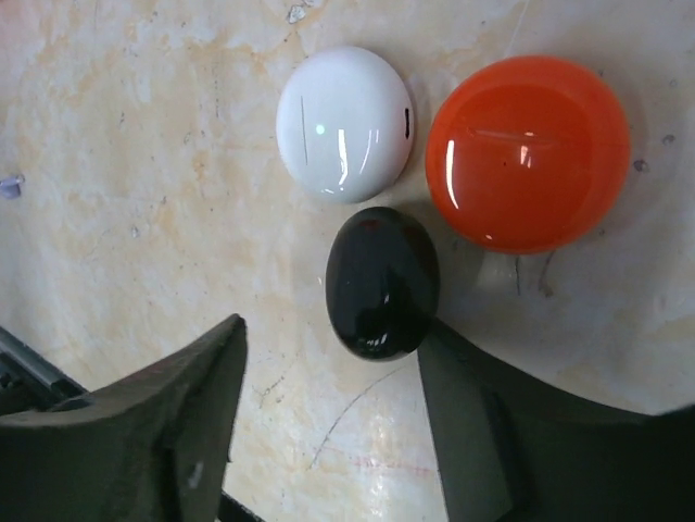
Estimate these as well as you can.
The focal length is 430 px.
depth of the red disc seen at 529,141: 3.9 in.
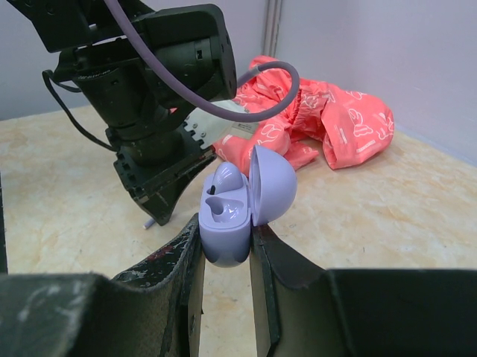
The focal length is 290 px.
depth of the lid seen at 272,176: 4.3 in.
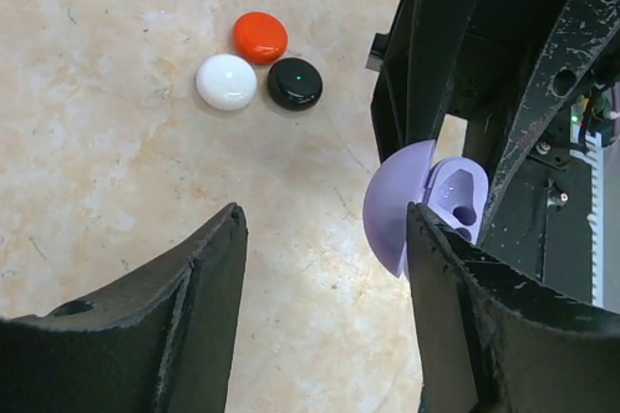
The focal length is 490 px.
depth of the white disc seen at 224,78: 15.3 in.
